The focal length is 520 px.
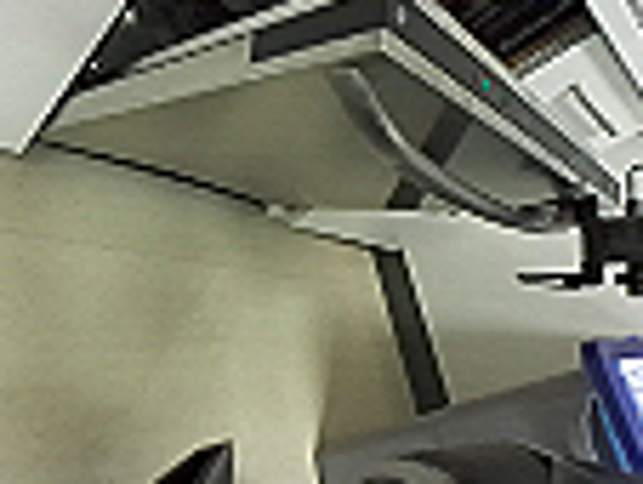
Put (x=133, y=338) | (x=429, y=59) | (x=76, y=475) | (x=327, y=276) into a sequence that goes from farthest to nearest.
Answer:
(x=327, y=276) → (x=133, y=338) → (x=76, y=475) → (x=429, y=59)

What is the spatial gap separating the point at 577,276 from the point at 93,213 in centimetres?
87.7

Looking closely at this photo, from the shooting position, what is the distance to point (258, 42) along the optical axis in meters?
0.519

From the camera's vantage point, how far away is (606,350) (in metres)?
0.858

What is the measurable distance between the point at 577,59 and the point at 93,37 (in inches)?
25.37

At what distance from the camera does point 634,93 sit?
84.6cm

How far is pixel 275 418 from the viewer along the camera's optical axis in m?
1.148

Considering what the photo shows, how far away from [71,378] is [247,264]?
0.527 meters

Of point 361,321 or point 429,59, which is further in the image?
point 361,321

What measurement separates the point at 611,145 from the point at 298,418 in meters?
0.888

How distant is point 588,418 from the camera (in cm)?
83.3

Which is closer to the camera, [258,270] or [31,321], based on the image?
[31,321]

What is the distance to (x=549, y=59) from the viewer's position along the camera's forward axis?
756 mm

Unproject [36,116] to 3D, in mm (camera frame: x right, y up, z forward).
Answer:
(-385, 170, 685)

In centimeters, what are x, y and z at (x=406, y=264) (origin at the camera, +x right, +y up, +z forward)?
(25.8, -6.9, 158.1)

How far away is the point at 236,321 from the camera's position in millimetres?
1184

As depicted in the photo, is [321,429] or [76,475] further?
[321,429]

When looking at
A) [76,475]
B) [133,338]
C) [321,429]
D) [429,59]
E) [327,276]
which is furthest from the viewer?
[327,276]

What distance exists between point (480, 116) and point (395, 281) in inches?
40.27

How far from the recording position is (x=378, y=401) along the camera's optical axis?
1.448 metres

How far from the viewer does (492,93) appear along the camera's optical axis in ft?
2.063

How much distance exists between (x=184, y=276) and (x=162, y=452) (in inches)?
14.64

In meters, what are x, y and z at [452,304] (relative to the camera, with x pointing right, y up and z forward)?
(0.366, -0.176, 1.463)
